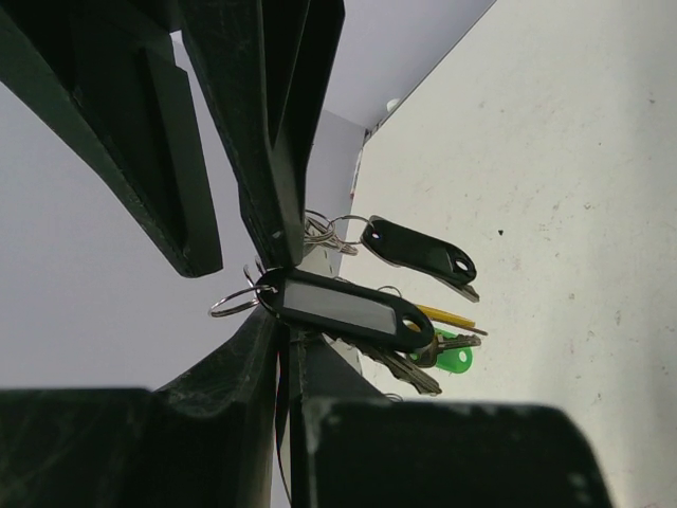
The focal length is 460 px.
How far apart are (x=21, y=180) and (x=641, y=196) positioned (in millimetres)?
813

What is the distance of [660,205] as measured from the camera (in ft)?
1.105

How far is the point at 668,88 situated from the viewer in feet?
1.197

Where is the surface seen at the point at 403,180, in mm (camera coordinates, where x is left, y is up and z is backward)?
(-103, 118, -751)

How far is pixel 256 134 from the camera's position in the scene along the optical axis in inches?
3.92

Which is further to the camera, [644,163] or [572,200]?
[572,200]

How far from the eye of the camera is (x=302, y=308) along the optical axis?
0.383ft

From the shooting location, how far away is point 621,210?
14.30 inches

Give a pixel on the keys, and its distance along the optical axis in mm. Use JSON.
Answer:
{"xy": [385, 318], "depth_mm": 120}

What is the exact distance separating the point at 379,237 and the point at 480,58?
576 millimetres

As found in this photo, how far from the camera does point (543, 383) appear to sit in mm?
372

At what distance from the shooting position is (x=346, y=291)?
122 mm

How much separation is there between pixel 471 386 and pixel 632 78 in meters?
0.299

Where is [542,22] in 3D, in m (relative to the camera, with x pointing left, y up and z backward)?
(-0.233, 0.266, -0.546)

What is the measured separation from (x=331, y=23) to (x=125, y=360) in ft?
2.290

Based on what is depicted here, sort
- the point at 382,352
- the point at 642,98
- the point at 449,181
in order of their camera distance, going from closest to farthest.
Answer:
the point at 382,352
the point at 642,98
the point at 449,181

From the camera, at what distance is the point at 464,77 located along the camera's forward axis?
67.8 cm

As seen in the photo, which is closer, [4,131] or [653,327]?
[653,327]
